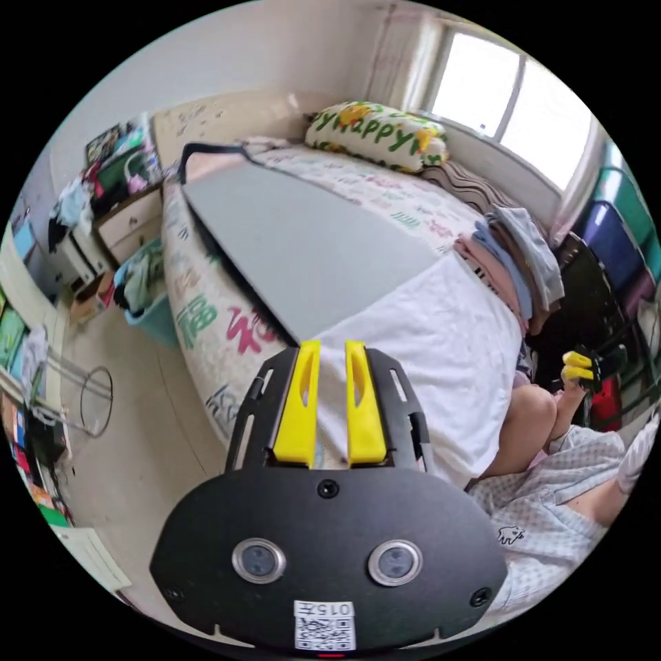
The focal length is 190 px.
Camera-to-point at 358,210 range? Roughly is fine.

0.61 m

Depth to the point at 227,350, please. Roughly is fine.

0.32 m

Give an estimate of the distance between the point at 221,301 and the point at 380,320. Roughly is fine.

0.33 m

